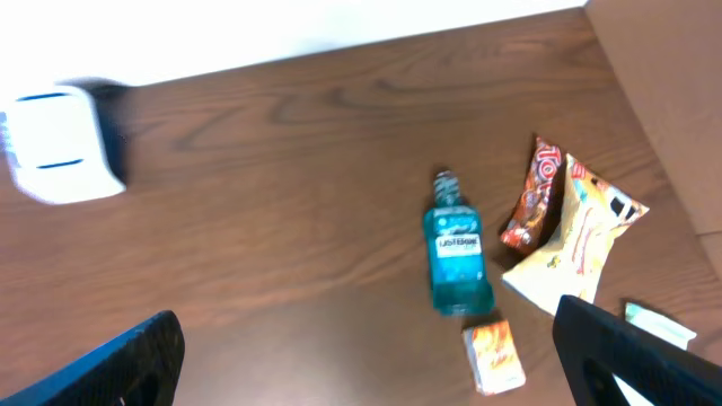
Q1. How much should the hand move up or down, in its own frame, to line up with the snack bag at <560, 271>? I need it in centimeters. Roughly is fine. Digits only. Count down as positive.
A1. 19

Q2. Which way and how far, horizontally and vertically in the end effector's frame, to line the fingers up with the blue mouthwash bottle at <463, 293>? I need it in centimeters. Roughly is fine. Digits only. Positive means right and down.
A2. 13, 22

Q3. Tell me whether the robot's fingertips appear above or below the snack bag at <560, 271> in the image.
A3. below

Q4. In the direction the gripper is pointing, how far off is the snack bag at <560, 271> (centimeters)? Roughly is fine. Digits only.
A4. 29

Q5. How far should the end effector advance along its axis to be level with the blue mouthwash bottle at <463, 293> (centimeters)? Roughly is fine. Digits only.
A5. 30

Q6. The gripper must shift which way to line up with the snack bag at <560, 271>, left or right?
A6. right

